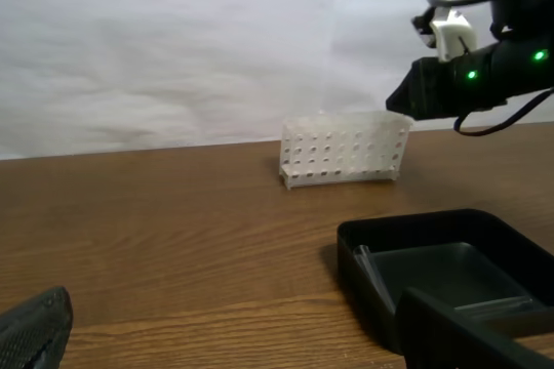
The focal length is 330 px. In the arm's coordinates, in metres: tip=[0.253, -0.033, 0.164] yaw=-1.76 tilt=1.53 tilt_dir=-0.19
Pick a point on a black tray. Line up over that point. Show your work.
Black tray: pixel (453, 254)
Spot straight below the gripper: below the picture
Offset right in the picture: about 0.241 m
Offset up in the picture: about 0.222 m
Picture right, in the arm's axes = (cos(yaw), sin(yaw)) = (cos(-1.76), sin(-1.76)) = (-0.188, -0.982)
Picture up, in the arm's axes = (-sin(yaw), cos(yaw)) = (0.982, -0.188)
Move = offset right * picture right + offset up * picture up = 0.241 * (-0.188, -0.982) + 0.222 * (0.982, -0.188) = (0.173, -0.278) m
Target = tip + move = (0.253, -0.033) + (0.173, -0.278) = (0.426, -0.311) m
Distance to move = sqrt(0.173^2 + (-0.278)^2) = 0.327 m
Lined up before moving (within 0.02 m)? 0.327 >= 0.02, so no
